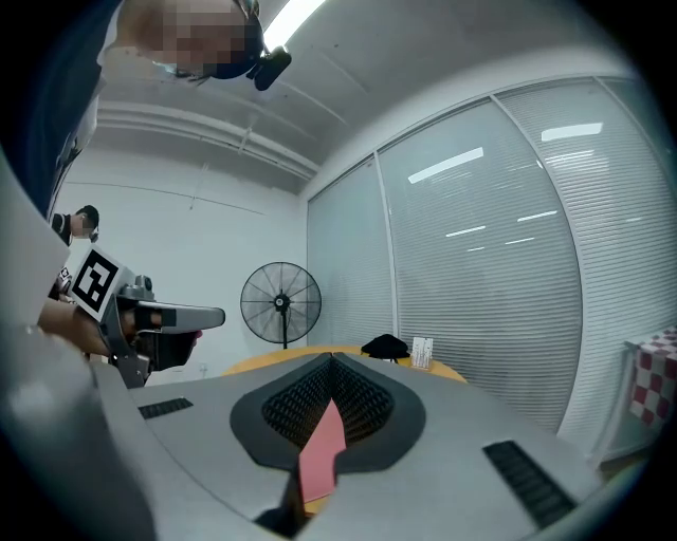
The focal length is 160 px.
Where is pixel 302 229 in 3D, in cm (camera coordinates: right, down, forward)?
(-42.7, -58.1, 190.9)

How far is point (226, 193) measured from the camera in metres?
1.485

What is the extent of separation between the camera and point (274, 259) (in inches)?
67.97

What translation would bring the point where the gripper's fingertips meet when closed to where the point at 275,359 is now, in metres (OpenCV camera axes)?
(-0.304, 0.371, 0.631)

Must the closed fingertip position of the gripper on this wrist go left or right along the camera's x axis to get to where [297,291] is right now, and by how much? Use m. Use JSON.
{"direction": "left", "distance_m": 0.353}

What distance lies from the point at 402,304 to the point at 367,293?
0.286 metres

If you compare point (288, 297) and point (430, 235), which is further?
point (288, 297)

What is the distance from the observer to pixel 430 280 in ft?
2.808

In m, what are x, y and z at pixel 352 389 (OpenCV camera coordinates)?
(0.009, 0.063, 0.079)

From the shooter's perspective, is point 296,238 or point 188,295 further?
point 296,238

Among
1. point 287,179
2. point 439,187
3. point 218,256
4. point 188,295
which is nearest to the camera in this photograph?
point 439,187

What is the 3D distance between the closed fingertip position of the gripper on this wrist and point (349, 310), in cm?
121.2

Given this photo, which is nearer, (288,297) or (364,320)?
(364,320)

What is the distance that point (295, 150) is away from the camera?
6.317 feet

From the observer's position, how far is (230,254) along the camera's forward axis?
1.449 meters

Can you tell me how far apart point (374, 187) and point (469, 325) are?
1182 millimetres

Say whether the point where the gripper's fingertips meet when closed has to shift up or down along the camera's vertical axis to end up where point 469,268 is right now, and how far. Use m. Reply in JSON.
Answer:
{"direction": "up", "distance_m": 0.095}

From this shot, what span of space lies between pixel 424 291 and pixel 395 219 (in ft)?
1.748

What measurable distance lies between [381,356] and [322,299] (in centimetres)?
91.5

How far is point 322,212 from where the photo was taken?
66.85 inches

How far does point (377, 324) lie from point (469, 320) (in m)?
0.587

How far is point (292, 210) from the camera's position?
1970 millimetres

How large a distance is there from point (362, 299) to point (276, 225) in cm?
134.8

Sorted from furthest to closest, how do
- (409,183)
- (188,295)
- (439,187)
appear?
(188,295)
(409,183)
(439,187)

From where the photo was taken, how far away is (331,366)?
0.097 meters

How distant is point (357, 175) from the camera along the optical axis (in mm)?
1353

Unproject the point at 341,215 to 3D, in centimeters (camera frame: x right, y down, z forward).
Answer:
(4.3, -59.1, 147.0)
